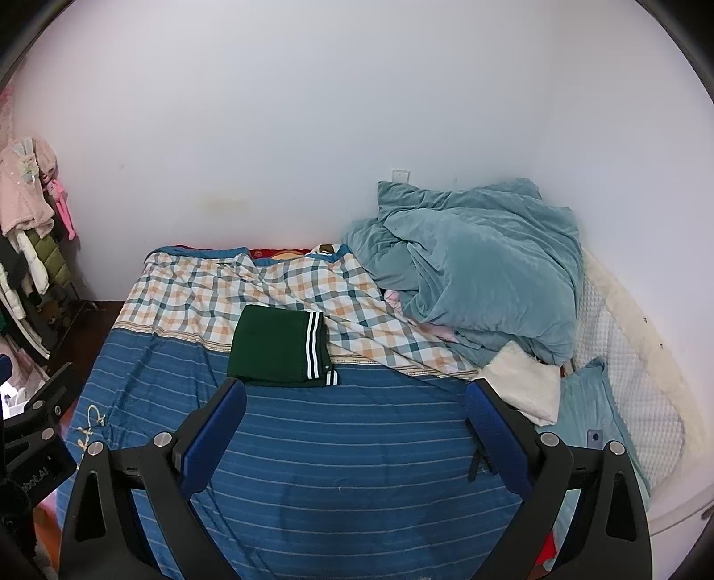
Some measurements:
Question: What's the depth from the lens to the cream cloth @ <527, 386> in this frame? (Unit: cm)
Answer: ~82.2 centimetres

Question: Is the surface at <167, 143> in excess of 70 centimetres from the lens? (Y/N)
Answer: Y

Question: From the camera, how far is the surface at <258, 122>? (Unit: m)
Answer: ~0.988 metres

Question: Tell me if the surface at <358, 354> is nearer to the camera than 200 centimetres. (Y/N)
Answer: Y

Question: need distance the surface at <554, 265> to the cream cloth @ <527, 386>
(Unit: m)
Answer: ~0.480 metres

